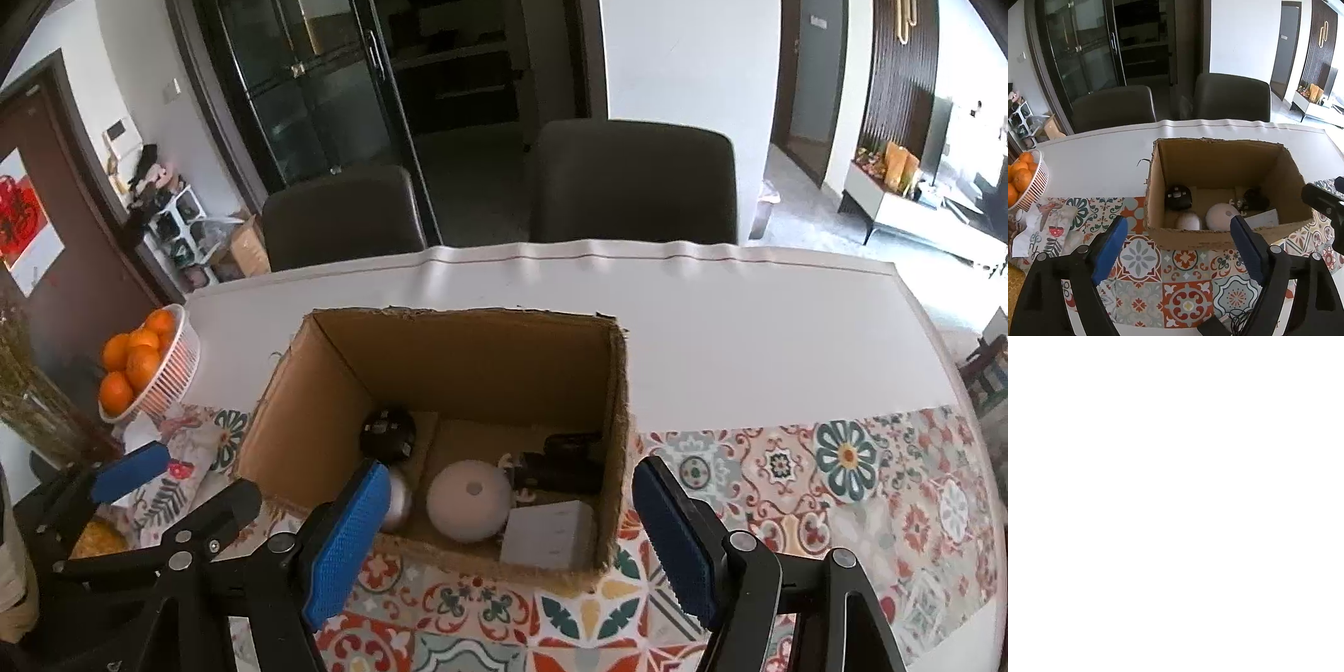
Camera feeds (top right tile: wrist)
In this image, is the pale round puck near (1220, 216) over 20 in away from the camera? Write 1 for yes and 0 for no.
0

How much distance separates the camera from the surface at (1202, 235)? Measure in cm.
16.9 cm

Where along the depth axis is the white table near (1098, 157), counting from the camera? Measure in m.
0.448 m

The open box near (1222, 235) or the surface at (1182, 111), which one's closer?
the open box near (1222, 235)

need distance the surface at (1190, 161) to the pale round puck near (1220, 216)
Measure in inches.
4.6 in

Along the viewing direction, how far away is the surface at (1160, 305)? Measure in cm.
20.6 cm

